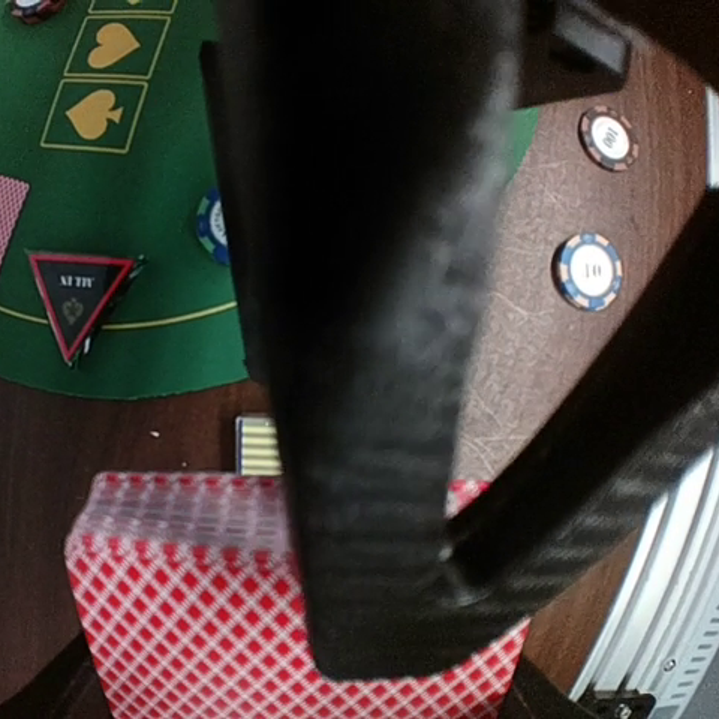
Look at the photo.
<question>The chip at (589, 268), left or right of the fingertips, and how much?
Options: left 15.5 cm | right 15.5 cm</question>
<answer>right 15.5 cm</answer>
<question>How far forward is the chip at (589, 268), measured from the fingertips along where the gripper points?
Options: 29.2 cm | 87.8 cm | 16.8 cm | 50.6 cm</question>
<answer>16.8 cm</answer>
<question>On the wrist camera, does the arm need to shift up or down to be pointed dead at the chip at (589, 268)?
Options: up | down</question>
<answer>up</answer>
